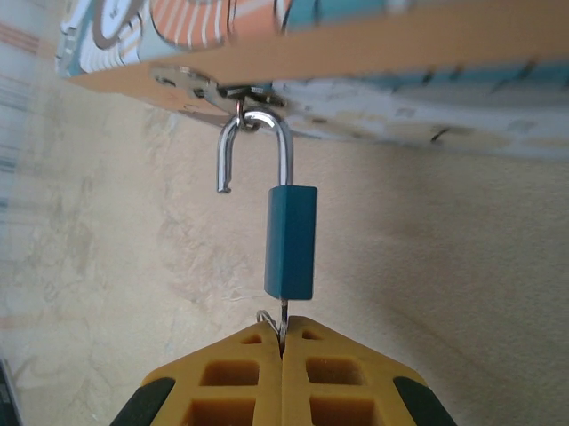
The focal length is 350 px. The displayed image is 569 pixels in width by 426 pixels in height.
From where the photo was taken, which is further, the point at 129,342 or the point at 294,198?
the point at 129,342

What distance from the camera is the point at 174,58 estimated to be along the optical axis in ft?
0.238

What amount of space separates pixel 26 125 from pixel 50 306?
0.379m

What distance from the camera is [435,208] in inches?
3.91

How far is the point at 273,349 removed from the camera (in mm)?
75

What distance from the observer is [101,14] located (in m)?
0.098

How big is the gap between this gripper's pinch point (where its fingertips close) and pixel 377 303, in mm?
32

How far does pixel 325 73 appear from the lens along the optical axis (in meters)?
0.064

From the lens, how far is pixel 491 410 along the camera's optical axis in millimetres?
84

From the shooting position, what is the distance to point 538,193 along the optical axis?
8.3cm

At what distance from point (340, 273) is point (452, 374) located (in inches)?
1.70

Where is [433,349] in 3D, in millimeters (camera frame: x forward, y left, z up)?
(95, -41, -38)

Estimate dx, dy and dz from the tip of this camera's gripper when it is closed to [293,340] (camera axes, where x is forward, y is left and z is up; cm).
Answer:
(-1.6, -0.2, 0.5)

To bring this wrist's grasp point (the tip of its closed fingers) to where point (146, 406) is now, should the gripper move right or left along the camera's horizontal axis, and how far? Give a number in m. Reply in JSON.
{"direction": "left", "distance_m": 0.023}

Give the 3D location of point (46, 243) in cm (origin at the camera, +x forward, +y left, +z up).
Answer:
(38.7, 26.2, -3.7)

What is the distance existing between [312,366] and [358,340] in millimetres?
43

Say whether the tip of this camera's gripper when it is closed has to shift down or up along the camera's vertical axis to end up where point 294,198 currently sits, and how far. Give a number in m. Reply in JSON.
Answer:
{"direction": "up", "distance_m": 0.036}

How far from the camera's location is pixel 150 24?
7.7 centimetres

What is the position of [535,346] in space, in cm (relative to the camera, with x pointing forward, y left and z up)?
(8.0, -5.8, -3.1)

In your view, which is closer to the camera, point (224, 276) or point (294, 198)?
point (294, 198)

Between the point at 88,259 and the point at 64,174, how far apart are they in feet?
0.457

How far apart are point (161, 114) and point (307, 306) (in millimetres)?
167

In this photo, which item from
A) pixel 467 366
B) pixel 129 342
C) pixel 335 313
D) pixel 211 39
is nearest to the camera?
pixel 211 39

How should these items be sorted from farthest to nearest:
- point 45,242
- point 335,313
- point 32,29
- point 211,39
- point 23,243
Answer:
point 32,29 → point 23,243 → point 45,242 → point 335,313 → point 211,39

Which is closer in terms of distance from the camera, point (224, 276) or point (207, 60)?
point (207, 60)

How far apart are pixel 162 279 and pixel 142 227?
0.144ft

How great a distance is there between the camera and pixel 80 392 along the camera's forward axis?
0.263 m
